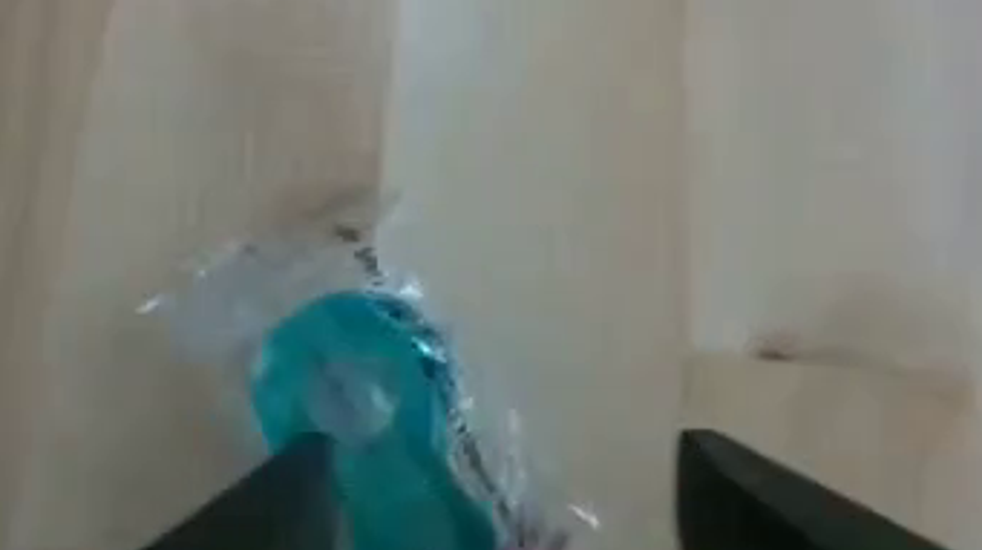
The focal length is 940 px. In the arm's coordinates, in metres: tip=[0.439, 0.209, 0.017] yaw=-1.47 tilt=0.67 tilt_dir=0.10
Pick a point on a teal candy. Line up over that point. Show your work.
Teal candy: pixel (352, 370)
Spot straight below the gripper: (522, 502)
Gap right in the image ~ -0.023 m
Gap up in the image ~ 0.015 m
Image right, in the arm's axes = (cos(yaw), sin(yaw)) = (cos(-1.47), sin(-1.47)) = (0.101, -0.995)
Image up, in the arm's axes = (-sin(yaw), cos(yaw)) = (0.995, 0.101)
Move = gap right * image right + gap up * image up = -0.023 * (0.101, -0.995) + 0.015 * (0.995, 0.101) = (0.013, 0.024) m
New position = tip + move = (0.439, 0.209) + (0.013, 0.024) = (0.452, 0.233) m
Length of the move = sqrt(0.013**2 + 0.024**2) = 0.027 m
Lined up before moving (within 0.02 m)? 0.027 >= 0.02, so no
